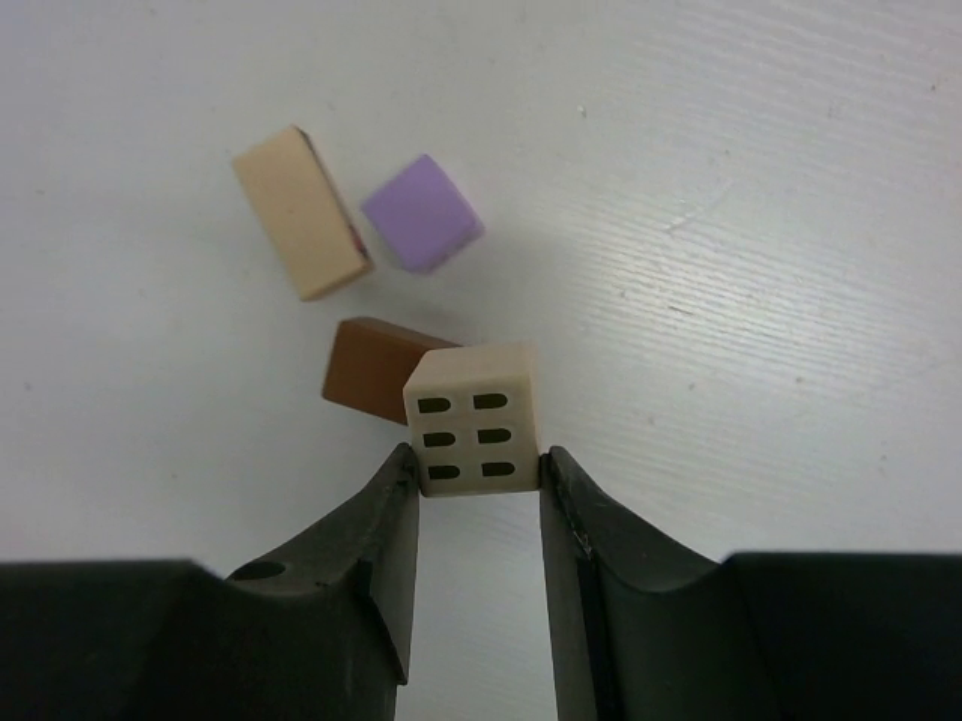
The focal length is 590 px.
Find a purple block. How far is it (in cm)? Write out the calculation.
Pixel: (423, 212)
Opposite edges: (393, 179), (450, 256)
Size in the image = √((450 − 393)² + (256 − 179)²) = 96 px
Physical size ≈ 3.2 cm
Distance = focal length × physical size / size in the image = 590 × 3.2 / 96 = 19.7 cm
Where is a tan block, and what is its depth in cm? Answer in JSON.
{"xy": [299, 230], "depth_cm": 22.1}
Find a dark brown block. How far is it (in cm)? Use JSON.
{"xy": [366, 370], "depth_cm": 21.0}
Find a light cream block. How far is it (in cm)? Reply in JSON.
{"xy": [474, 421], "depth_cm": 13.8}
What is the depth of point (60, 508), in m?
0.264
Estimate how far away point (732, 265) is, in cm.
21.9
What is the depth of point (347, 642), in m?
0.065
